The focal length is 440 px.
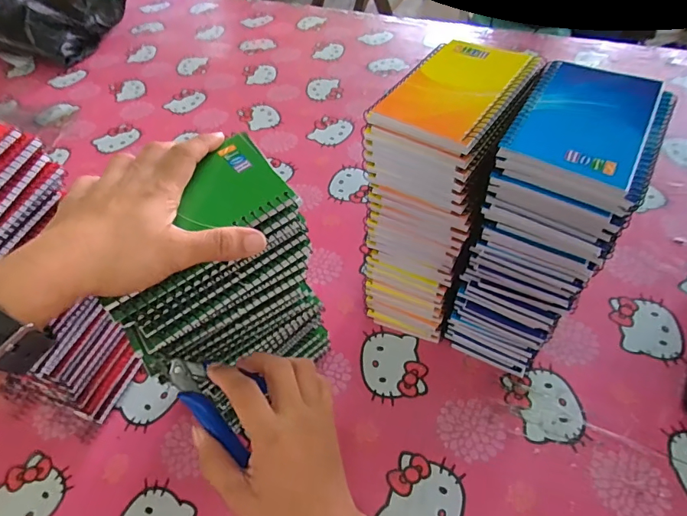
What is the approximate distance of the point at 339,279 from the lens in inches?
23.04

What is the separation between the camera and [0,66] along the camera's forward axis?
102.0cm

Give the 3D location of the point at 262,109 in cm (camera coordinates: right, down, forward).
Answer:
(-15.6, -28.5, 85.2)

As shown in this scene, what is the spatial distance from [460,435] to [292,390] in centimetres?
24.5

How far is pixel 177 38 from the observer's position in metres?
1.059

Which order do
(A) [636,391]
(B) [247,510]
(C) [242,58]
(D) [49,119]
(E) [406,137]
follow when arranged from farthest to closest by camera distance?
(C) [242,58]
(D) [49,119]
(A) [636,391]
(E) [406,137]
(B) [247,510]

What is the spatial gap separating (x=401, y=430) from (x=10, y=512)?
1.291 feet

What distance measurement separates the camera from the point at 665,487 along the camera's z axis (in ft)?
1.369

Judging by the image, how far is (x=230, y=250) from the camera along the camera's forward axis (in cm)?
26.2

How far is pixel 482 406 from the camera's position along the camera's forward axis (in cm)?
47.6

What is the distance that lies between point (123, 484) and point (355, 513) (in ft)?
0.944

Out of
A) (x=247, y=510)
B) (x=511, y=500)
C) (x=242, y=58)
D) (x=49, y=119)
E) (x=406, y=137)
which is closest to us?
(x=247, y=510)

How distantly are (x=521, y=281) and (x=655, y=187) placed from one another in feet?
1.397

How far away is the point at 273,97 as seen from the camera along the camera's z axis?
87.8 cm

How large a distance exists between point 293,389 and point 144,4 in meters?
1.282

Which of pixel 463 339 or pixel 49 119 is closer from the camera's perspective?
pixel 463 339

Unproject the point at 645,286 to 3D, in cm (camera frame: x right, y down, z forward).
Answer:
(37.7, 3.6, 55.5)

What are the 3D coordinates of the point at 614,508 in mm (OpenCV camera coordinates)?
(250, 231, 410)

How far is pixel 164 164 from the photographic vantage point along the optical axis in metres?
0.283

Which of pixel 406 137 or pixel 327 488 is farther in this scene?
pixel 406 137

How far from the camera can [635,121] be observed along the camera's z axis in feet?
1.020

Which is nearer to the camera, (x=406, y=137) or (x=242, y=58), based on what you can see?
(x=406, y=137)

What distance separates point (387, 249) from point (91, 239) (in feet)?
0.947
